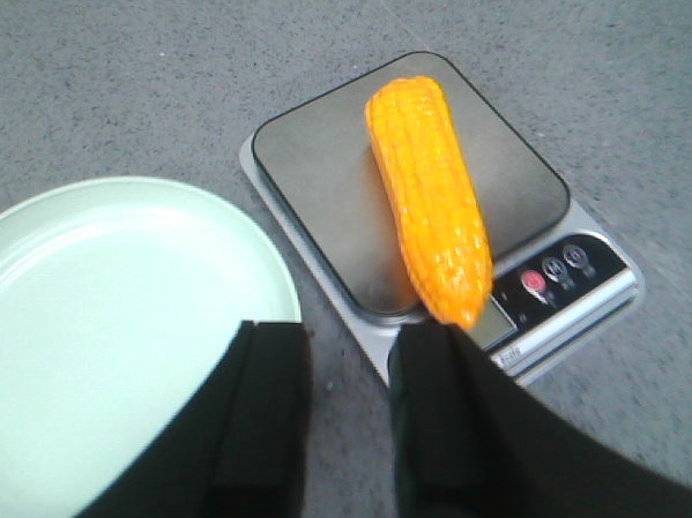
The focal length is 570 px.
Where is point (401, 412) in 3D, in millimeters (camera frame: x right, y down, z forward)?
(9, 25, 95)

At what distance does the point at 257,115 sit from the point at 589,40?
0.241 meters

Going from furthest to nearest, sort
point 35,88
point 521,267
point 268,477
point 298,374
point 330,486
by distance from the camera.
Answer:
point 35,88 > point 521,267 > point 330,486 > point 298,374 > point 268,477

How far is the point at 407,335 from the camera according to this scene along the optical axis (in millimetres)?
111

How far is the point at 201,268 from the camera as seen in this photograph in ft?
1.031

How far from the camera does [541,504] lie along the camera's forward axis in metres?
0.065

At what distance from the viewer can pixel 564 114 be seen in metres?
0.367

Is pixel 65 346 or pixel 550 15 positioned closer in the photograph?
pixel 65 346

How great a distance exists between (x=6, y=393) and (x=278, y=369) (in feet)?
0.833

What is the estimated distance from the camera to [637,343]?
299 millimetres

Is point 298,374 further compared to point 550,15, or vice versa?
point 550,15

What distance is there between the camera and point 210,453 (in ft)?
0.250

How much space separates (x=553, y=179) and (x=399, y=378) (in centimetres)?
23.2

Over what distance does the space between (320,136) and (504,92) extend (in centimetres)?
14.0

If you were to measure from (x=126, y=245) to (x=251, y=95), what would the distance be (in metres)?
0.133

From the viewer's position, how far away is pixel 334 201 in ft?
0.994

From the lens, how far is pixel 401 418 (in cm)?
9.4

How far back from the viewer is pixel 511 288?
0.293 meters

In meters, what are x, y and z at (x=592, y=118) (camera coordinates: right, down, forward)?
(0.160, -0.092, 0.366)

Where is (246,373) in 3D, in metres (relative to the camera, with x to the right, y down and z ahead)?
(-0.016, 0.019, 0.095)

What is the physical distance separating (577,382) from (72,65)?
379 mm

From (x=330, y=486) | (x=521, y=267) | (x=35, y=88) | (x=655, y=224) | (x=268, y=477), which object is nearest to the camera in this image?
(x=268, y=477)

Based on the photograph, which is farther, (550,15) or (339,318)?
(550,15)
